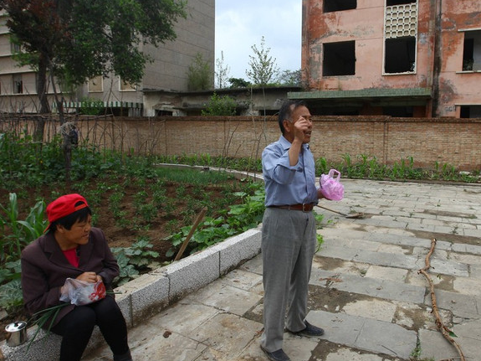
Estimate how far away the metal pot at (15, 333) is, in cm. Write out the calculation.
Endpoints: (16, 321), (16, 346)
Real size ≈ 13.8 cm
Size in pixels = 346 - 321 = 25 px
Focal length ≈ 370 px
Distance = focal length × real size / size in pixels = 370 × 13.8 / 25 = 204.2 cm
